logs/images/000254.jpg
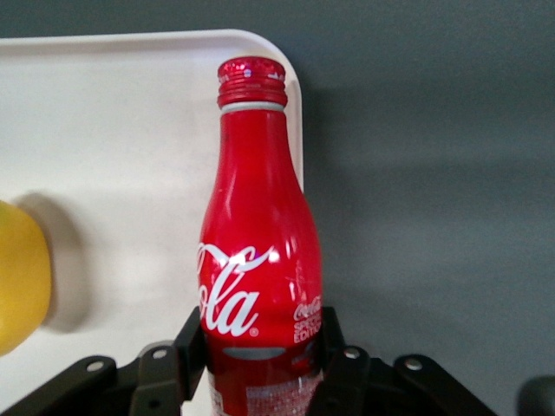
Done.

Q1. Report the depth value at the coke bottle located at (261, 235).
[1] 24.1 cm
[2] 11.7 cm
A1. [2]

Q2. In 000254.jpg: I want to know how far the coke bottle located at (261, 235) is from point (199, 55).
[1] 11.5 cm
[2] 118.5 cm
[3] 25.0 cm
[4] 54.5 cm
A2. [1]

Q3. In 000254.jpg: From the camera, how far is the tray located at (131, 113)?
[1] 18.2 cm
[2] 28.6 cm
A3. [1]

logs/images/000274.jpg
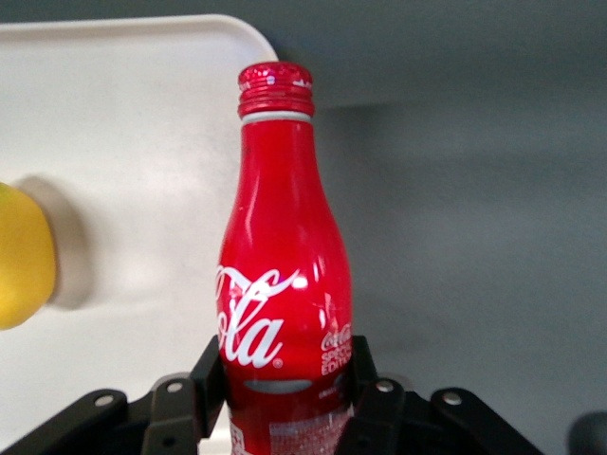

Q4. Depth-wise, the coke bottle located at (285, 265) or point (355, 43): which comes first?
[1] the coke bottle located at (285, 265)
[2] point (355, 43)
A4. [1]

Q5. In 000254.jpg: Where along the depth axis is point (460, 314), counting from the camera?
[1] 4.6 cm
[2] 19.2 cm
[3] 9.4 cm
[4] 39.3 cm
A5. [2]

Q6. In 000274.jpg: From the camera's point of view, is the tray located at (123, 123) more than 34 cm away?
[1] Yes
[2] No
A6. [2]

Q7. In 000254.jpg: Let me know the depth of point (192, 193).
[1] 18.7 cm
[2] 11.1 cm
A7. [1]

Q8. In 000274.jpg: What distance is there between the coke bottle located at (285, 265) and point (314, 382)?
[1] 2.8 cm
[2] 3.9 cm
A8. [2]

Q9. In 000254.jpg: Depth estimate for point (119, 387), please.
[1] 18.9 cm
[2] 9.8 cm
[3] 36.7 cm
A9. [2]

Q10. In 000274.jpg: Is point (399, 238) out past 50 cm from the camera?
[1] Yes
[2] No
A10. [2]

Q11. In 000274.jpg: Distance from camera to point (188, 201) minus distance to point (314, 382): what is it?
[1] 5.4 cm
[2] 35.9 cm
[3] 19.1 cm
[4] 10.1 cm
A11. [4]

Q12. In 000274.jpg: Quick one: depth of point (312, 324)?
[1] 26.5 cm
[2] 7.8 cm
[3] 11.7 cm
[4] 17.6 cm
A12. [3]

